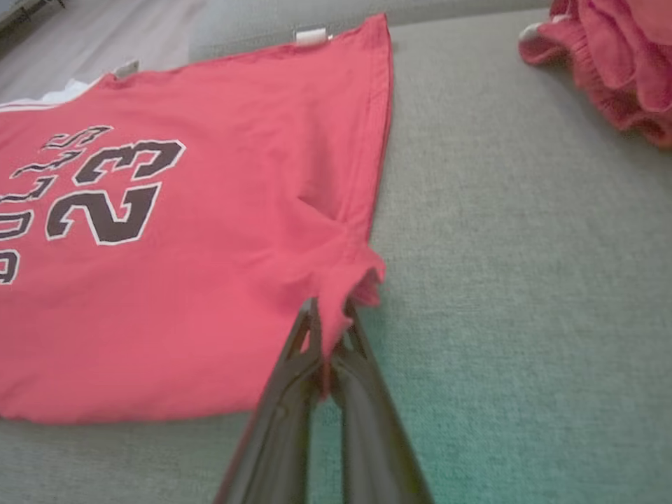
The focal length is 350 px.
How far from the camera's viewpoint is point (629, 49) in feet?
0.558

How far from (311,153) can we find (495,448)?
0.167 meters

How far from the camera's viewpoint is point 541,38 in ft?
0.773

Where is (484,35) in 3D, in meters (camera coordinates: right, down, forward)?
(0.118, -0.173, 0.290)

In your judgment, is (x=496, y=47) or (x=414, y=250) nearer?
(x=414, y=250)

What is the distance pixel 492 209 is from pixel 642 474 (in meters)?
0.118

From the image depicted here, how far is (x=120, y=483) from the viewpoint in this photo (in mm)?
128

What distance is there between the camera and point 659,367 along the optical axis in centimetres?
12.5

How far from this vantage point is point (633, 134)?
0.631ft

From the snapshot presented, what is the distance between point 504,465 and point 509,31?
31.5 centimetres

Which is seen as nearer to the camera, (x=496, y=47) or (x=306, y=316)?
(x=306, y=316)

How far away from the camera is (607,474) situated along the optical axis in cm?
11.0

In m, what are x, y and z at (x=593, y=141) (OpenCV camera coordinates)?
(0.139, -0.059, 0.192)

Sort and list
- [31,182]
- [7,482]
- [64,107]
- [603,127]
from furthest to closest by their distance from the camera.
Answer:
[64,107] > [31,182] > [603,127] > [7,482]

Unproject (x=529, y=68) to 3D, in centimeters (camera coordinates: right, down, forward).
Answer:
(13.1, -12.4, 24.4)

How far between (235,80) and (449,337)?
0.858ft

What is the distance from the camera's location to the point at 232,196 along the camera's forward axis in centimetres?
19.6

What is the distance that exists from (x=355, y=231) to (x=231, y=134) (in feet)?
0.402

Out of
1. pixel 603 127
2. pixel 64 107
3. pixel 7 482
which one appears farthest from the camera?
pixel 64 107

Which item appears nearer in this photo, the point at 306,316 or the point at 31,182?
the point at 306,316

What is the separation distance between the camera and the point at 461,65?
0.849ft

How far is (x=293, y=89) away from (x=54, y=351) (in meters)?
0.221

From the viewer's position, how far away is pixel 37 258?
19.7cm
